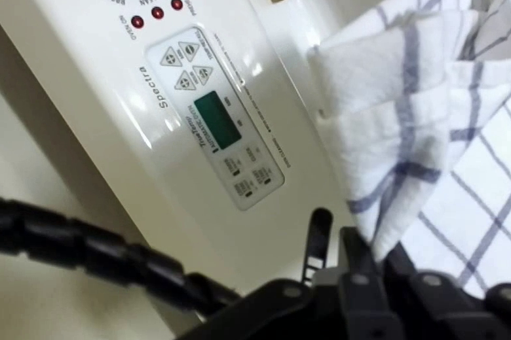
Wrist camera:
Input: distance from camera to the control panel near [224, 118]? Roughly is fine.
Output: approx. 0.39 m
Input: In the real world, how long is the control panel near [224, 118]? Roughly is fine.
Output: approx. 0.15 m
